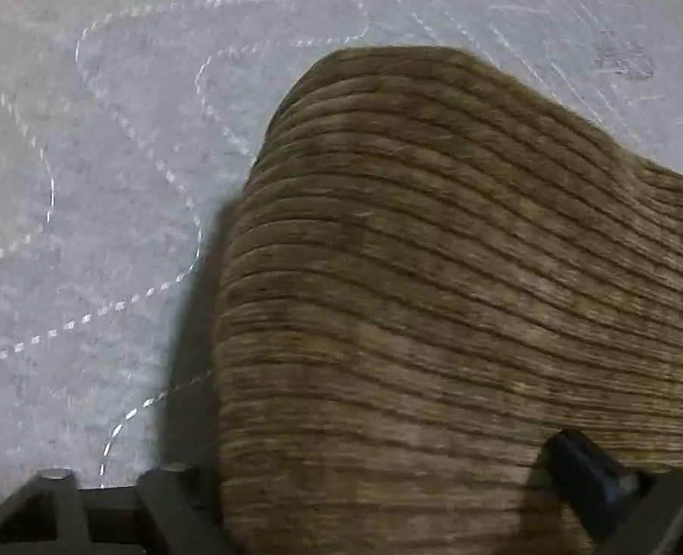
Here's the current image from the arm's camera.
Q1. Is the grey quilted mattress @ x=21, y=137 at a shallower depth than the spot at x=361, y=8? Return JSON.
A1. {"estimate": true}

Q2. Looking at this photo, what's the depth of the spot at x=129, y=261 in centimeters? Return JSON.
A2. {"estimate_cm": 17.2}

